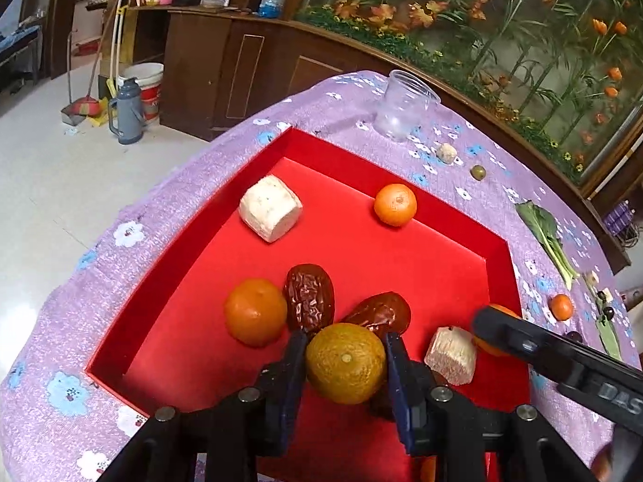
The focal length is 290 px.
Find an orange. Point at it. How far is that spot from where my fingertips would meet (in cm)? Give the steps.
Where the fingertips would meet: at (346, 339), depth: about 13.1 cm
Orange: at (256, 305), depth: about 12.7 cm
Ahead = object depth - fingertip depth = 12.7 - 13.1 = -0.4 cm
Right of the fingertips: about -4.2 cm
Down from the fingertips: about -1.6 cm
Total distance = sqrt(ahead^2 + right^2 + down^2) = sqrt((-0.4)^2 + (-4.2)^2 + (-1.6)^2) = 4.5 cm
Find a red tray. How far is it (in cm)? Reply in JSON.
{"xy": [168, 349], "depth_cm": 11.9}
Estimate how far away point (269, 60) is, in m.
1.080
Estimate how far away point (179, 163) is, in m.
1.167
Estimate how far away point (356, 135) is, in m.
0.326
